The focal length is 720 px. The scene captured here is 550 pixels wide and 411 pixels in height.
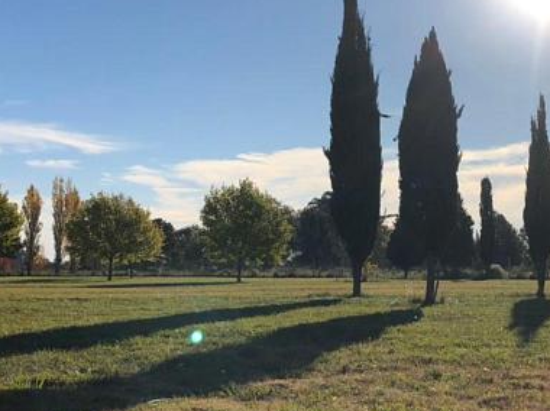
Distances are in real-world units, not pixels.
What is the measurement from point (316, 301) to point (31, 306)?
764cm

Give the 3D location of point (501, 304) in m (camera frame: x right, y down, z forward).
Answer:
(6.87, 3.03, 21.31)

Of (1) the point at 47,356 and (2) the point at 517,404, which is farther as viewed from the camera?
(1) the point at 47,356

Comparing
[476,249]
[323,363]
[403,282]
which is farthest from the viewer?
[476,249]

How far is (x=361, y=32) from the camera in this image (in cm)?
2623

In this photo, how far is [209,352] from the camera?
1110 cm

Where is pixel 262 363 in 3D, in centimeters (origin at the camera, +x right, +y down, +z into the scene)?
(-13, 219, 1036)

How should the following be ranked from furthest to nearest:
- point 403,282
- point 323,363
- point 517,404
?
point 403,282 → point 323,363 → point 517,404

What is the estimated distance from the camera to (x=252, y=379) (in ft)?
30.0

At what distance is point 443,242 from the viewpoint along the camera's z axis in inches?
963

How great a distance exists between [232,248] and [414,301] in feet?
105

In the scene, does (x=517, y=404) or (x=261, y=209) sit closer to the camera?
(x=517, y=404)

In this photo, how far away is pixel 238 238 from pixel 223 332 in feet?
130

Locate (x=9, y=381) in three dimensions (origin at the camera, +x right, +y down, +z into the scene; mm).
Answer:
(-2940, 1962, 8930)

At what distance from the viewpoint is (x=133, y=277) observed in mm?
62839

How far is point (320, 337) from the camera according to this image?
1300cm

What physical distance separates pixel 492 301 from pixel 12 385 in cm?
1730

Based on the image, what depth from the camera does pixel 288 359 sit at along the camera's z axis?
10.7 metres

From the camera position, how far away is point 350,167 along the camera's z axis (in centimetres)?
2602

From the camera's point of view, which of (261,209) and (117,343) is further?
(261,209)

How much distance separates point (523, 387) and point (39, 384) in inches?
220

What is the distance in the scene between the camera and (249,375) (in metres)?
9.46

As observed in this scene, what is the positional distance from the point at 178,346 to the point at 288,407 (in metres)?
4.41
